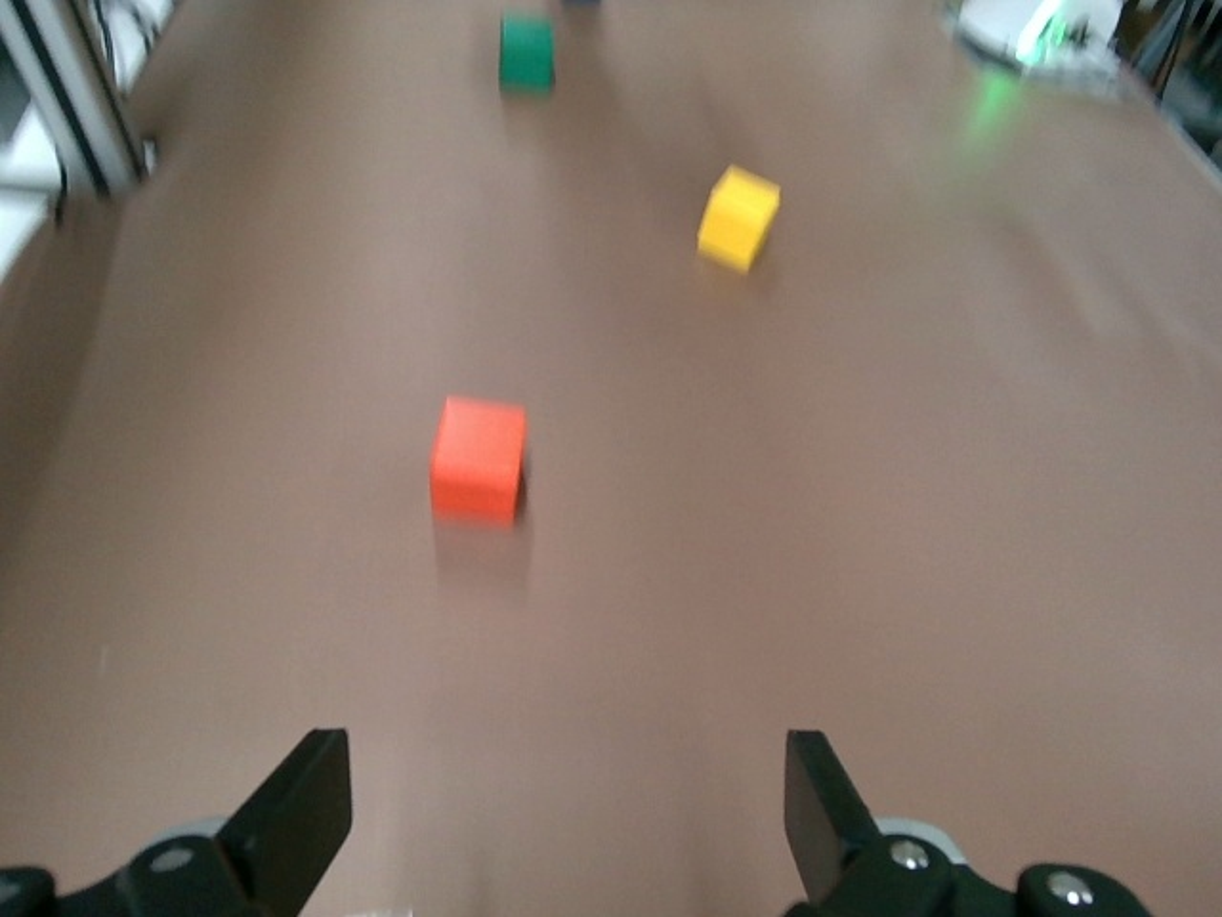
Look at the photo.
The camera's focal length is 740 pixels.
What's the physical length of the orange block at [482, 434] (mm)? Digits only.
73
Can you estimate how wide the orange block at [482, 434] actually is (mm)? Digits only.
50
